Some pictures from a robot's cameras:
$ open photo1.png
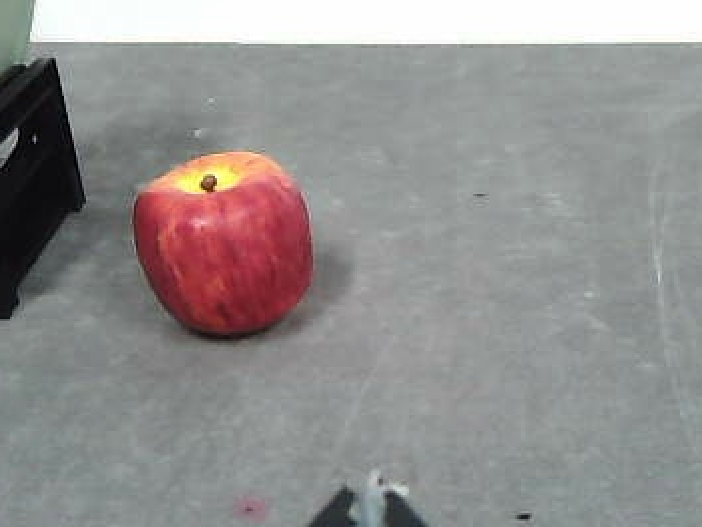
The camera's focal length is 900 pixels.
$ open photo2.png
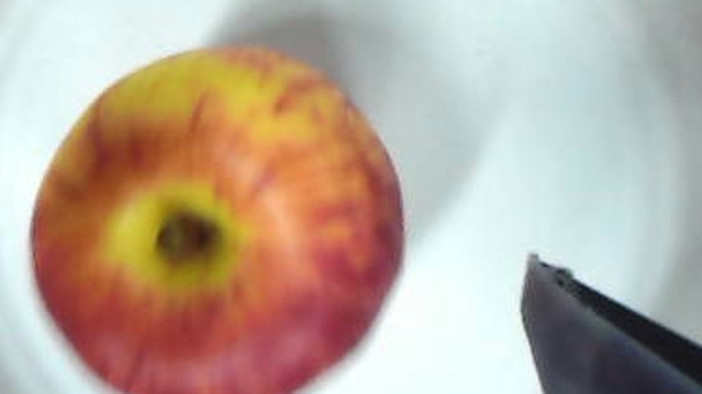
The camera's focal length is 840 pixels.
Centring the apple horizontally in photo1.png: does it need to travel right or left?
right
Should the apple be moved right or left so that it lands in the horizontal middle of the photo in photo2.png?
right
